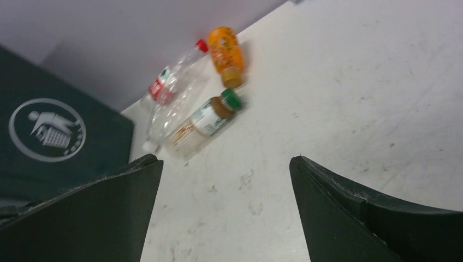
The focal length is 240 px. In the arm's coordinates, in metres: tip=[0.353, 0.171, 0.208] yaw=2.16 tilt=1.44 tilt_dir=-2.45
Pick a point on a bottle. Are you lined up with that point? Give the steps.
Bottle: pixel (222, 41)
Where the gripper would land if lowered vertically: (326, 211)
Gap right in the picture ≈ -0.111 m
Gap up in the picture ≈ 0.321 m
Picture right, in the arm's axes = (cos(yaw), sin(yaw)) = (cos(2.16), sin(2.16)) = (-0.556, 0.831)
Picture up, in the arm's axes = (-sin(yaw), cos(yaw)) = (-0.831, -0.556)
Move = gap right × picture right + gap up × picture up = -0.111 × (-0.556, 0.831) + 0.321 × (-0.831, -0.556) = (-0.205, -0.271) m
Goal = tip + move = (0.353, 0.171) + (-0.205, -0.271) = (0.148, -0.100) m
Length of the move = √((-0.205)² + (-0.271)²) = 0.340 m
Lined up (within 0.02 m)? 0.340 ≥ 0.02, so no
